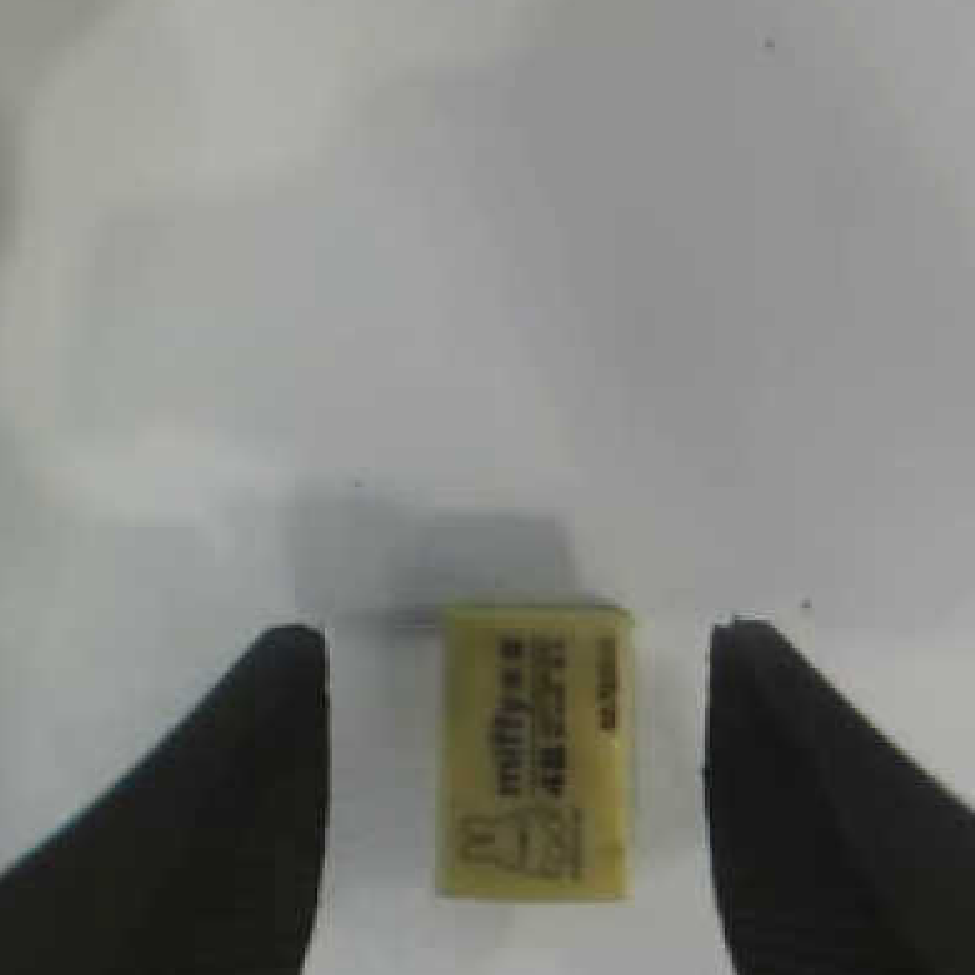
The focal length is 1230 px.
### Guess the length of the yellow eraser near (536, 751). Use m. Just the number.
0.032

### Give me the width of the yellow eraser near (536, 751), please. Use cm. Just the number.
2.1

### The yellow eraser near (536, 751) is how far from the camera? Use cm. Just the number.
13.7

